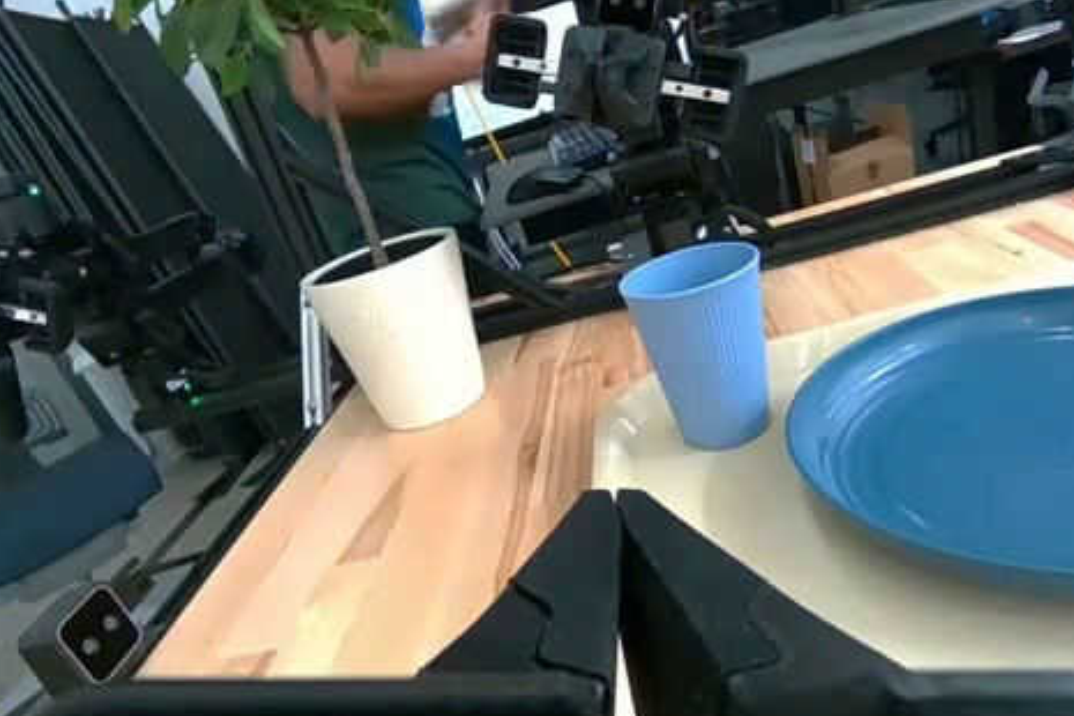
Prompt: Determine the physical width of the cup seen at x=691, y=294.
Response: Approx. 67 mm.

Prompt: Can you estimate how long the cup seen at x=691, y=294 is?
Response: Approx. 124 mm.

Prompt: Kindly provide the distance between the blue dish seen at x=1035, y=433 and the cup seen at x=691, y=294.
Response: Approx. 187 mm.

